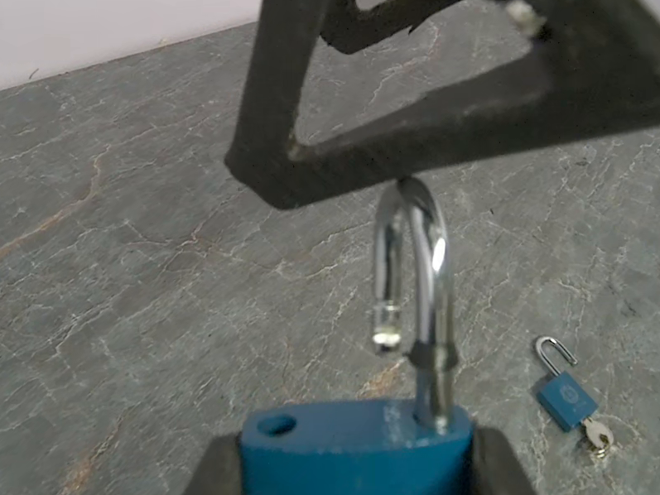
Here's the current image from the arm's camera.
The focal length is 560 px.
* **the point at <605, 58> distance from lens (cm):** 7
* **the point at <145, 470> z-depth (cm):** 31
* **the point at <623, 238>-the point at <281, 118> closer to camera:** point at <281, 118>
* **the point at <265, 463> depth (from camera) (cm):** 9
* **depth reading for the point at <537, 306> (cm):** 38
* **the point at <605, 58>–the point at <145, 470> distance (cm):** 30
